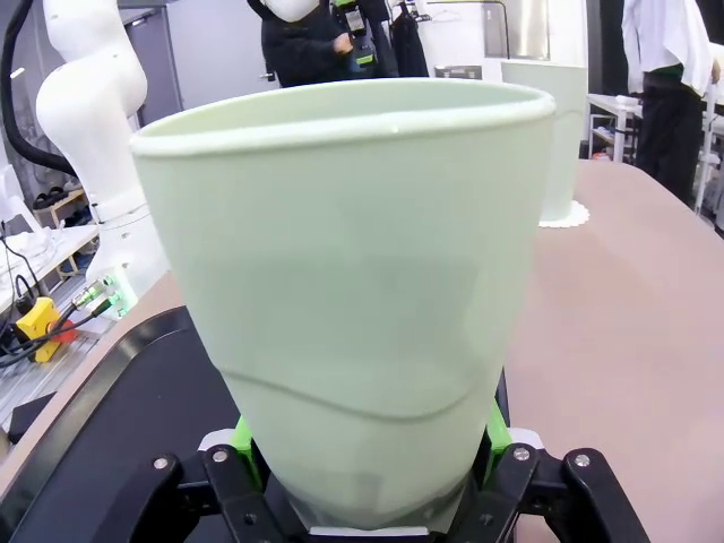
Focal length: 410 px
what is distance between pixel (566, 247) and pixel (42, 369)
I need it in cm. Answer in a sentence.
Measured in 3D, the distance from pixel (566, 247) to pixel (42, 369) is 72.2cm.

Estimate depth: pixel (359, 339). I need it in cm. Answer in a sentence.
Pixel (359, 339) sits 6.2cm from the camera.

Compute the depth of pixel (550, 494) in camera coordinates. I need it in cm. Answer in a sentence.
The picture puts pixel (550, 494) at a depth of 8.5cm.

